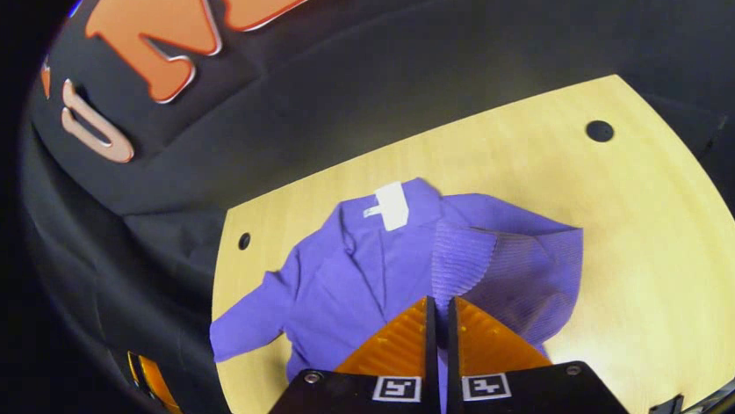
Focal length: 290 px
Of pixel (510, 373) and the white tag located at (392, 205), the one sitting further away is the white tag located at (392, 205).
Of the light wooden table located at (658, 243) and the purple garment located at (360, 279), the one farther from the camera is the purple garment.
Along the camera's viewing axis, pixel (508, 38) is 11.9 inches out.
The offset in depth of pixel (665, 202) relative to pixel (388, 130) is -11.6 inches.
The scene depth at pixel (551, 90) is 17.1 inches.
